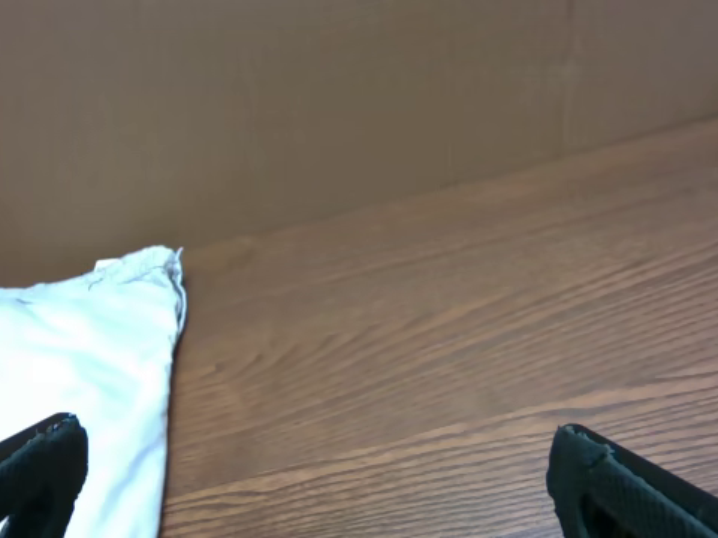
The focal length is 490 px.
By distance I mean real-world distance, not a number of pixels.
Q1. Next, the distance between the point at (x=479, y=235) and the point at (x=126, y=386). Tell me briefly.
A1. About 36 centimetres.

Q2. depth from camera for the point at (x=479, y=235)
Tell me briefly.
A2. Roughly 51 centimetres.

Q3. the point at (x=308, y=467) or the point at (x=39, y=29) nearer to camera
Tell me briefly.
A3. Going with the point at (x=308, y=467).

